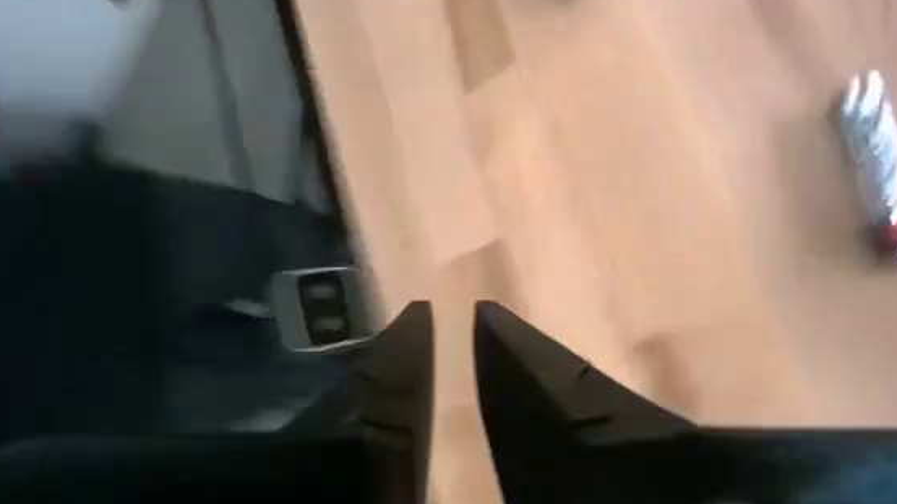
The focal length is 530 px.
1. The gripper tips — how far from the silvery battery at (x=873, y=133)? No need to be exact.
around 5 in
